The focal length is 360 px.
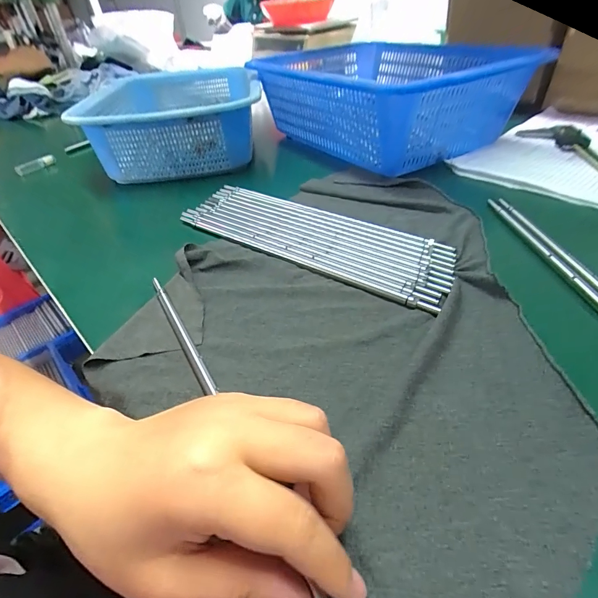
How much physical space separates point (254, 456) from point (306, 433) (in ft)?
0.07

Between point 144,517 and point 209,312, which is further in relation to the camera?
point 209,312

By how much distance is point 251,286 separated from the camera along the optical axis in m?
0.29

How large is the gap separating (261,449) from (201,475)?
23 millimetres

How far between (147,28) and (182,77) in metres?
0.56

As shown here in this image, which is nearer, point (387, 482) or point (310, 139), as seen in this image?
point (387, 482)

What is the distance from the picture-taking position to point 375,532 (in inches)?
6.07

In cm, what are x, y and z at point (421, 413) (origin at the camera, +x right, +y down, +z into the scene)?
(6.7, 6.3, 19.6)

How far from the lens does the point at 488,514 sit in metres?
0.16

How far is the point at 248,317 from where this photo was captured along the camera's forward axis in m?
0.26

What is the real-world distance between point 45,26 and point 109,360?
4.079 ft

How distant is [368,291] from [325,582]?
0.19 meters

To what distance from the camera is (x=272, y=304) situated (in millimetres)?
275

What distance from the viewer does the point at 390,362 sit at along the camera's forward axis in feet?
0.73

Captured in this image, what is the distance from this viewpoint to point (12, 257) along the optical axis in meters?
1.20

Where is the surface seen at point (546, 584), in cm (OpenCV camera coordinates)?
(9.5, 10.9, 13.7)

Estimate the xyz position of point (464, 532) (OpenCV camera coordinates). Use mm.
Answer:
(70, 99, 152)

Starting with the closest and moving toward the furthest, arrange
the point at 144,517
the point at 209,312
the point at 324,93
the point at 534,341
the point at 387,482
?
the point at 144,517 < the point at 387,482 < the point at 534,341 < the point at 209,312 < the point at 324,93

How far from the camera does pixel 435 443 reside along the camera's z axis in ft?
0.60

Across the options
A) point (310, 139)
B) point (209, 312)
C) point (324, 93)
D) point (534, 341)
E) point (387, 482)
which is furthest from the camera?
point (310, 139)

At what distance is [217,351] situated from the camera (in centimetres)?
24.0

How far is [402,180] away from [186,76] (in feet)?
1.51

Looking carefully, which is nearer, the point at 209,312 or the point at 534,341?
the point at 534,341
